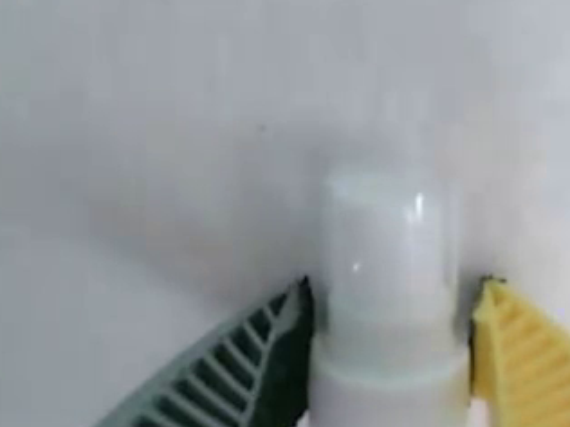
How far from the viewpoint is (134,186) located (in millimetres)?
141

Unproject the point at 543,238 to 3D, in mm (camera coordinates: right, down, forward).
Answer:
(44, 4, 135)

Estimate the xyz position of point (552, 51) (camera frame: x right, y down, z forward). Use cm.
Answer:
(4.2, -2.6, 12.4)

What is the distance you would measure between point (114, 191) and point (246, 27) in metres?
0.037

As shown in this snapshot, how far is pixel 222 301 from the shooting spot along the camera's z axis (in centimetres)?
14.8

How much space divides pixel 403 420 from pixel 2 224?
76 millimetres

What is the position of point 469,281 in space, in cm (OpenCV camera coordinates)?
(3.2, 1.2, 14.0)

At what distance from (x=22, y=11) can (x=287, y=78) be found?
0.042 metres

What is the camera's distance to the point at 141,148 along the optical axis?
0.139 meters

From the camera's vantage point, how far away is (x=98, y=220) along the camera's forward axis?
0.144 meters

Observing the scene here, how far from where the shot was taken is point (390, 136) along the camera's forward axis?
132mm

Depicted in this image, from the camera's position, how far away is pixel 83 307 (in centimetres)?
15.1

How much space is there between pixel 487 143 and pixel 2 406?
0.101 m

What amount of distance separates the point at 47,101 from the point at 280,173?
0.039m

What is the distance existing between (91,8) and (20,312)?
0.186 feet

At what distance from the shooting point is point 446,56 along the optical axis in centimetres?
12.6

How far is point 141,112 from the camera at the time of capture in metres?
0.136

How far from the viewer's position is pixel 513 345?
0.371 feet
